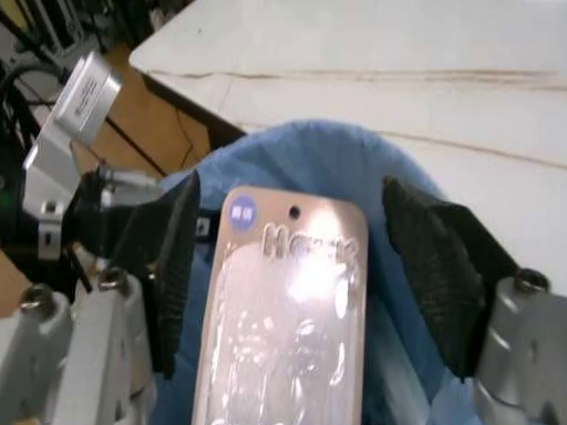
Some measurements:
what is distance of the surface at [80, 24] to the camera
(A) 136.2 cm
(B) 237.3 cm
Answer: (B) 237.3 cm
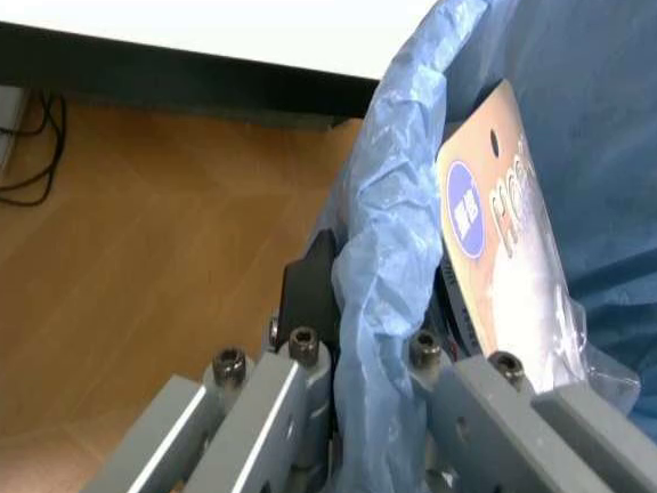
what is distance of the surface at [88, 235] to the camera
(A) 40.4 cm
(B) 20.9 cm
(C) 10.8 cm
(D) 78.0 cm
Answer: (D) 78.0 cm
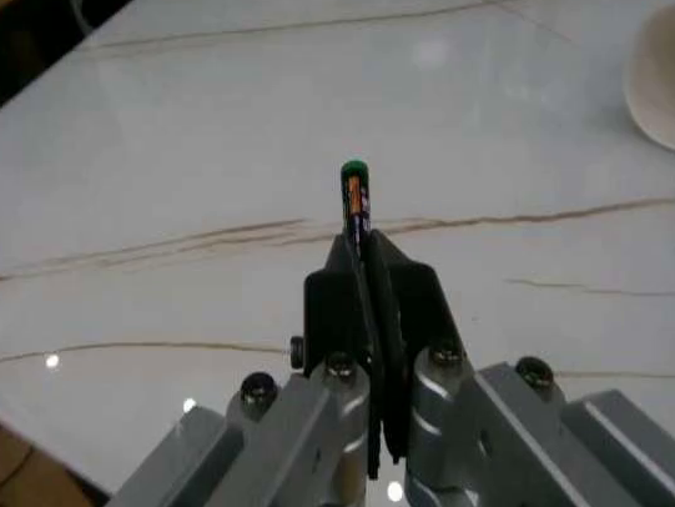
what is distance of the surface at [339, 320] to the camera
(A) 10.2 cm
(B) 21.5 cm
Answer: (A) 10.2 cm
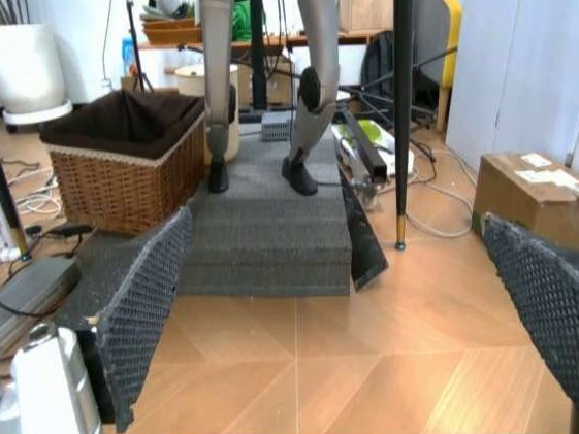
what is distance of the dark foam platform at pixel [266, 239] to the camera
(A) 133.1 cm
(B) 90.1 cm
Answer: (B) 90.1 cm
